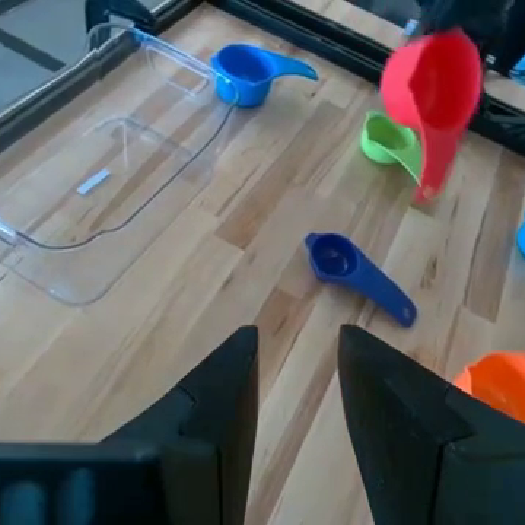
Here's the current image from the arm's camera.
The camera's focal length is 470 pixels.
- remaining end effector advance to the red plastic measuring cup at (430, 78): 314 millimetres
- the orange plastic cup at (502, 379) up/down from approach axis (gripper frame): Down by 188 millimetres
- the orange plastic cup at (502, 379) lateral position vs fingertips: Right by 209 millimetres
- forward distance from fingertips along the gripper's axis to the orange plastic cup at (502, 379): 272 millimetres
- left-right and up-down from the tool axis to the red plastic measuring cup at (430, 78): Right by 126 millimetres / up by 69 millimetres
